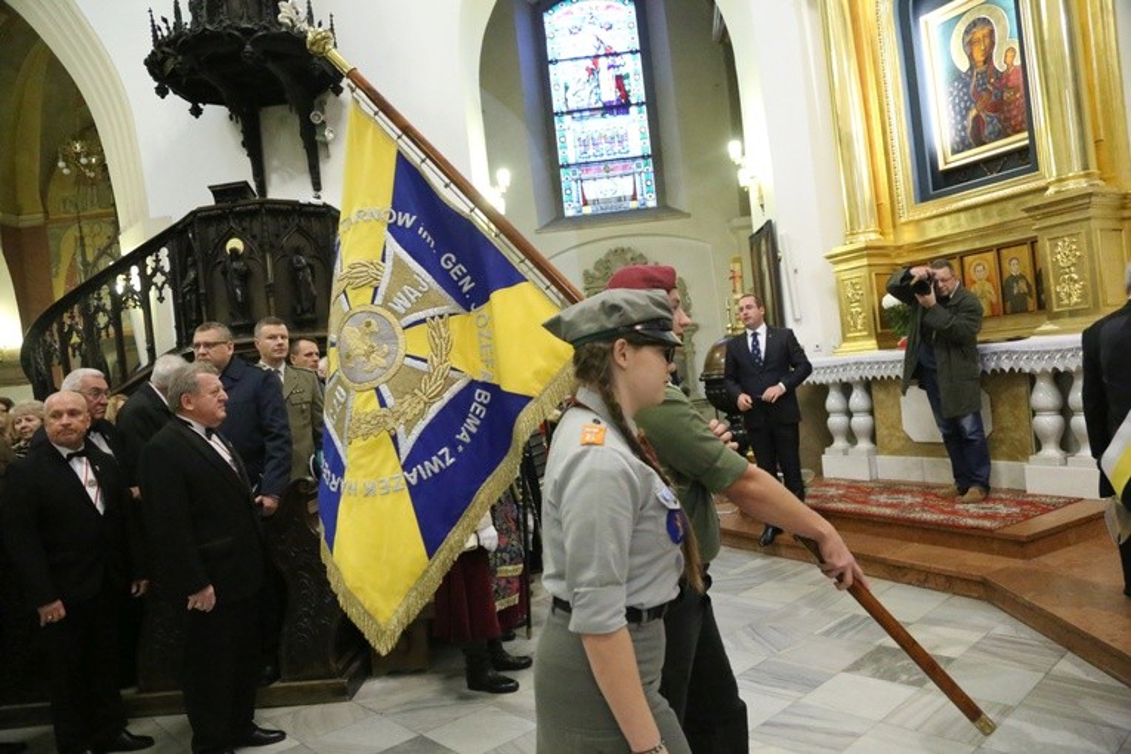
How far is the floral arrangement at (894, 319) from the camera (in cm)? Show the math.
Opposite edges: (889, 293), (899, 339)
True size ≈ 36.4 cm
Size in pixels = √((899 − 889)² + (339 − 293)²) = 47 px
Focal length ≈ 780 px
Distance = focal length × true size / size in pixels = 780 × 36.4 / 47 = 604.1 cm
